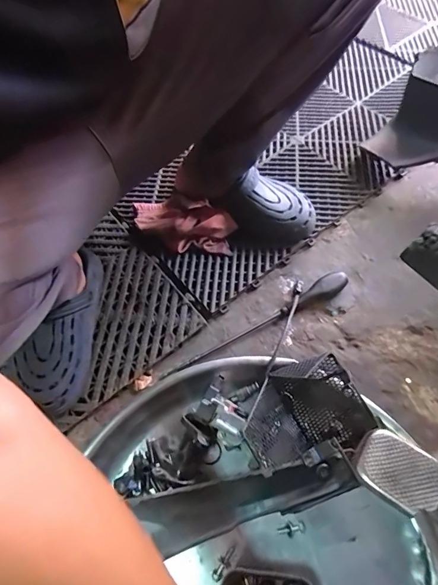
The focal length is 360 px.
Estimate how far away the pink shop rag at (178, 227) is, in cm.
62.5
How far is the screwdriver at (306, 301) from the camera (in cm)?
56.4
